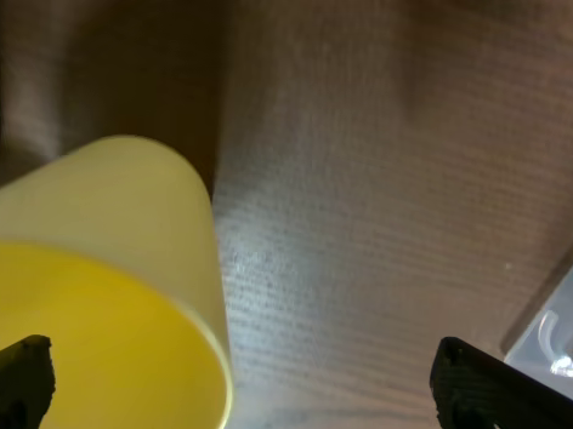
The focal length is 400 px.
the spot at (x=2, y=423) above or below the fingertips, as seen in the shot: Below
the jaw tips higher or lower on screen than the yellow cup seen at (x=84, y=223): Lower
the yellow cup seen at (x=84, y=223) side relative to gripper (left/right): Left
